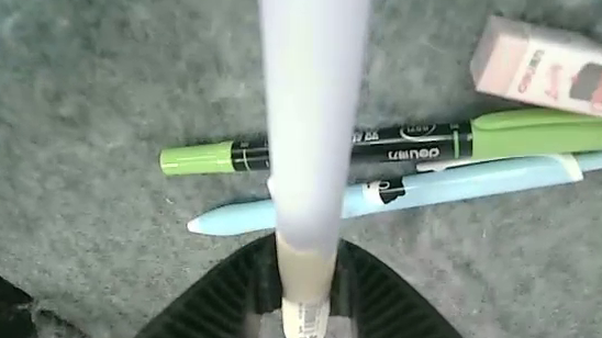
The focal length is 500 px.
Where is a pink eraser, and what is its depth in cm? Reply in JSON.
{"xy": [546, 67], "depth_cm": 13.3}
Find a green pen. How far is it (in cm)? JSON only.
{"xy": [522, 131], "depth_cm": 15.3}
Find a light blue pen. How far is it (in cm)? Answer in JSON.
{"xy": [508, 175], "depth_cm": 16.4}
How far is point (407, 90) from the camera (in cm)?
15.3
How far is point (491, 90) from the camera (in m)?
0.139
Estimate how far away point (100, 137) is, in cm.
17.4
